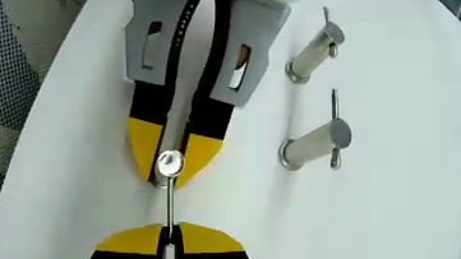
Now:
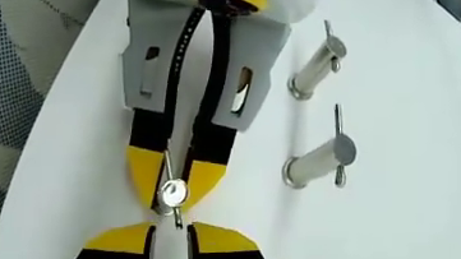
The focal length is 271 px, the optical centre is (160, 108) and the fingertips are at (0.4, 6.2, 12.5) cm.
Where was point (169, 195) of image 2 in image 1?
[165, 165]
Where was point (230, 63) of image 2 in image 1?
[229, 39]
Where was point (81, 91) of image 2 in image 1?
[80, 68]
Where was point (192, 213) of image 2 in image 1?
[185, 191]
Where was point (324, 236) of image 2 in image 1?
[318, 219]
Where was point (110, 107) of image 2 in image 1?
[109, 86]
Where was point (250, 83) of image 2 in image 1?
[249, 61]
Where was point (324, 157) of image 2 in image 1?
[320, 140]
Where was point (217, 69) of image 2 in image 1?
[217, 46]
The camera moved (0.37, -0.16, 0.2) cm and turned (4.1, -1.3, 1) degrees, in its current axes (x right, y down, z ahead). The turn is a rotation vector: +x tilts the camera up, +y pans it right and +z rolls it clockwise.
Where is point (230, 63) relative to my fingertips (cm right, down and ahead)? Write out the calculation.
In image 1: (229, 39)
Lens distortion: small
Without the rotation = (229, 39) rotated by (-4.1, 1.3, -1) degrees = (233, 58)
Disparity in y = 58 - 63 = -5 px, too small to triangulate
Estimated depth ≈ 13.3 cm
Right of the camera ≈ 3.6 cm
Down from the camera ≈ -2.3 cm
Offset = (right, down, depth) - fingertips = (3.6, -2.3, 13.3) - (0.4, 6.2, 12.5) = (3.2, -8.5, 0.8) cm
Between the fingers? no
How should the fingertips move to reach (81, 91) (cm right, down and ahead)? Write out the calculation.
In image 1: (80, 68)
Lens distortion: small
Without the rotation = (80, 68) rotated by (-4.1, 1.3, -1) degrees = (87, 89)
Disparity in x = 87 - 81 = 6 px, too small to triangulate
Estimated depth ≈ 21.2 cm
Right of the camera ≈ -6.4 cm
Down from the camera ≈ -1.4 cm
Offset = (right, down, depth) - fingertips = (-6.4, -1.4, 21.2) - (0.4, 6.2, 12.5) = (-6.8, -7.6, 8.7) cm
Between the fingers? no
